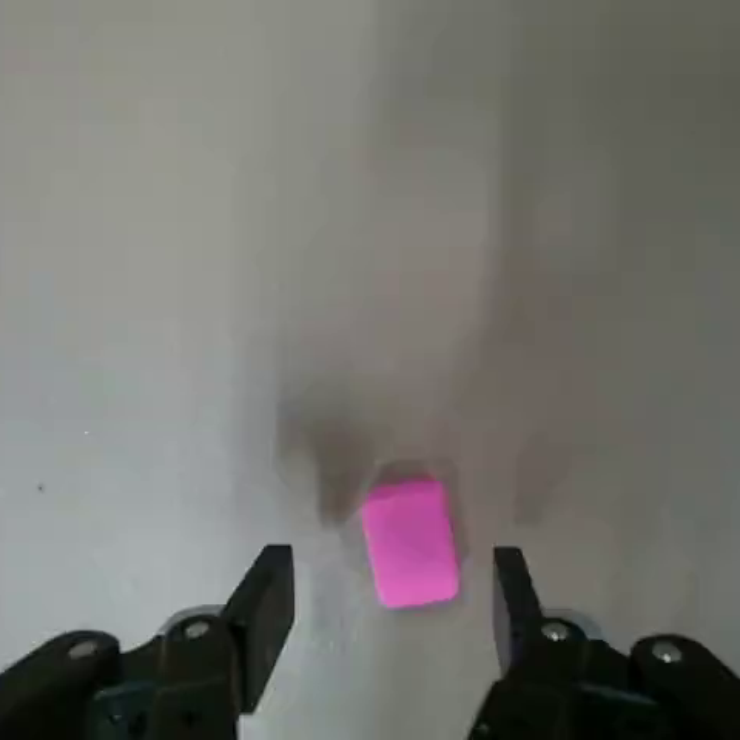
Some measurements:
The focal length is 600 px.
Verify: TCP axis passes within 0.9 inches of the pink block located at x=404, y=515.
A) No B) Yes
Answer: B)
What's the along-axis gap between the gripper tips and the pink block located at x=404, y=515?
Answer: 1.1 centimetres.
